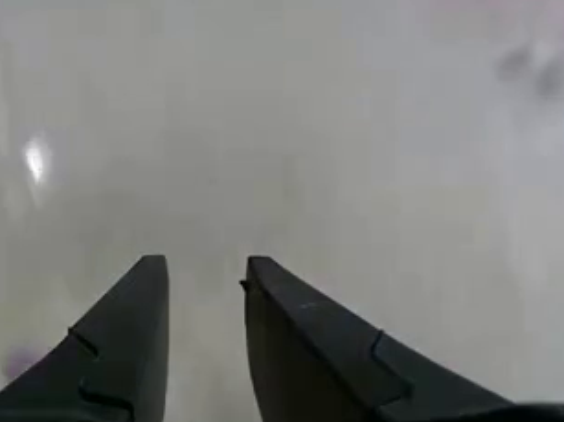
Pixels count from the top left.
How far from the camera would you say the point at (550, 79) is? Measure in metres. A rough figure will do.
0.24
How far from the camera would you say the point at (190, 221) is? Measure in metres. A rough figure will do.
0.21
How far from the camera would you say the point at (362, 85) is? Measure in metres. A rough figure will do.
0.22
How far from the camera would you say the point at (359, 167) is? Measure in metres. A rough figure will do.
0.22
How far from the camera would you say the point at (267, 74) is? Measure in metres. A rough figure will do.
0.21
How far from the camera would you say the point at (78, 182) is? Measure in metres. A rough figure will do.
0.20
